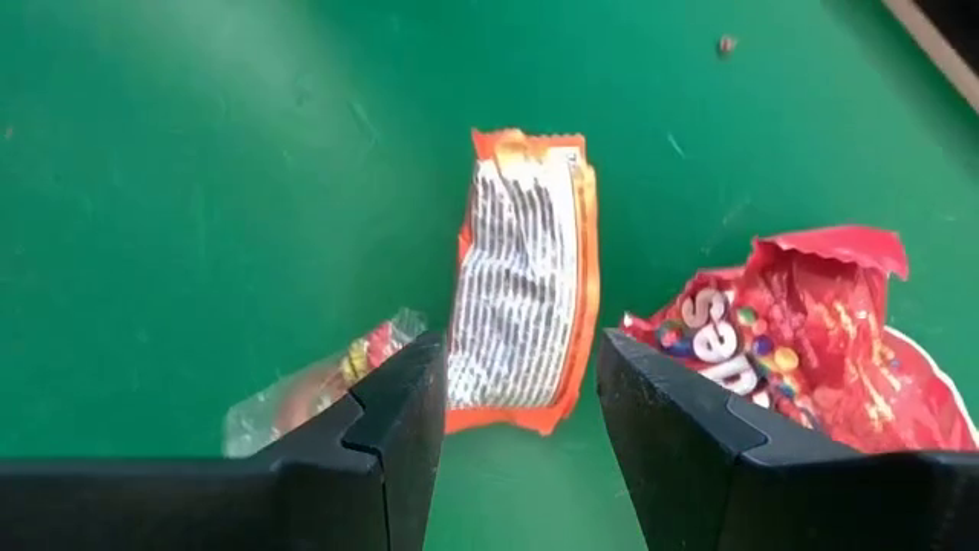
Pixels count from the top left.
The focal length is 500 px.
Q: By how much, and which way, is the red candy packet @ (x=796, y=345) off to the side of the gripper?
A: Right by 6.5 centimetres
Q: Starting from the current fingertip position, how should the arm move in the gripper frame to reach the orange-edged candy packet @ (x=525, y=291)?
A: Left by 0.1 centimetres, then up by 0.8 centimetres, then forward by 1.8 centimetres
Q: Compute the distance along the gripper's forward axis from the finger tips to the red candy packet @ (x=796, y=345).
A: 1.1 centimetres
